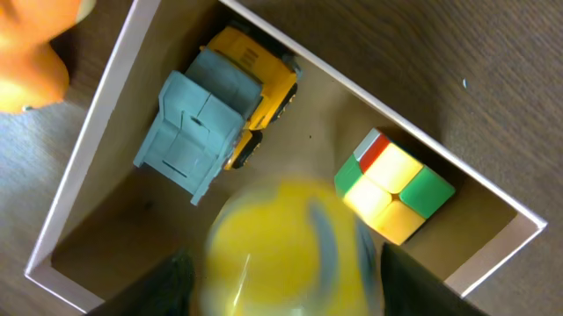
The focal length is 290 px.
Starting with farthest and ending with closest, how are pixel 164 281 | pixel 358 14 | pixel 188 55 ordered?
pixel 358 14, pixel 188 55, pixel 164 281

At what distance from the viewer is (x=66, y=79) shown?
0.211 meters

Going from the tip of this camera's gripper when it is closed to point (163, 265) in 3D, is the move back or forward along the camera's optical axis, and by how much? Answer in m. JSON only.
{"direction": "back", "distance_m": 0.018}

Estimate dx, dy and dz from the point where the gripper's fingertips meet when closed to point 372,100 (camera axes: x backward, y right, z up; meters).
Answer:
(-0.027, 0.040, 0.059)

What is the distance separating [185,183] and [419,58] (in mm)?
177

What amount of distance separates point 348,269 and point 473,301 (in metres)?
0.223

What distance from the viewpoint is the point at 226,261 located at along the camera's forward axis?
3.77 inches

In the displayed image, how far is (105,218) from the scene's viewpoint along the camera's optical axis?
211mm

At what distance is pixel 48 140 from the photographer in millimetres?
255

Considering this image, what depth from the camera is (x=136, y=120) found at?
16.6 cm

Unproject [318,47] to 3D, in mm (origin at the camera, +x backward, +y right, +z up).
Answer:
(-203, 28, 78)

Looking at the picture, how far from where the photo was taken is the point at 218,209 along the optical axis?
0.818 ft

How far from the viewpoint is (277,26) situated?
7.99 inches

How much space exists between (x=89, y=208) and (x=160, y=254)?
0.070 metres

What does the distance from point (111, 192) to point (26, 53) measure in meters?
0.107

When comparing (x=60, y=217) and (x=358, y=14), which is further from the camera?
(x=358, y=14)

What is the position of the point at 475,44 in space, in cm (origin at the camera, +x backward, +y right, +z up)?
(-18.9, 13.1, 7.6)

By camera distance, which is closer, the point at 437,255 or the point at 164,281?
the point at 164,281

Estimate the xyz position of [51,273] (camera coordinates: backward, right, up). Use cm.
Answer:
(-16.6, -13.4, -6.9)

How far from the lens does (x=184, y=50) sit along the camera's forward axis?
0.162 m

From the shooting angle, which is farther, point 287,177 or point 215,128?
point 287,177

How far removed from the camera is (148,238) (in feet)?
0.758

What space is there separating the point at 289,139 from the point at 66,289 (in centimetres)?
17.2

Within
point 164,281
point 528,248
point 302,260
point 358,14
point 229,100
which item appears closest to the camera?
point 164,281

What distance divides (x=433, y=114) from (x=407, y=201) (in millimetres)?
73

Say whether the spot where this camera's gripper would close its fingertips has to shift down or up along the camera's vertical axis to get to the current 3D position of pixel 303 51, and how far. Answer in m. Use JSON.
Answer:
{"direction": "up", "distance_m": 0.078}

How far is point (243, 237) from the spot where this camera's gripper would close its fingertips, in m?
0.014
